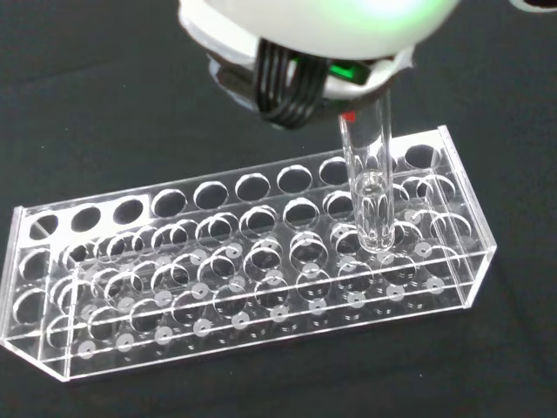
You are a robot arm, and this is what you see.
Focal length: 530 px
How far is it from the spot at (122, 384) over to the spot at (388, 344), in cm? No need to be exact. Just the number.
16
Quick sanity check: the spot at (337, 160) more than 20 cm out from the camera?
Yes
the depth at the spot at (122, 384), in cm? No need to be exact. Just the number.
32
the depth at the spot at (170, 368), in cm? No need to be exact. Just the number.
32
Could you estimate how far the spot at (377, 267) is from the camera, in cm? No need to be exact. Just the number.
29
How far is the spot at (437, 395) from where the picture was taken, in cm? No need to be exact. Just the number.
29
From the camera, how far is the spot at (164, 221), in cm? No need to be exact. Just the number.
29
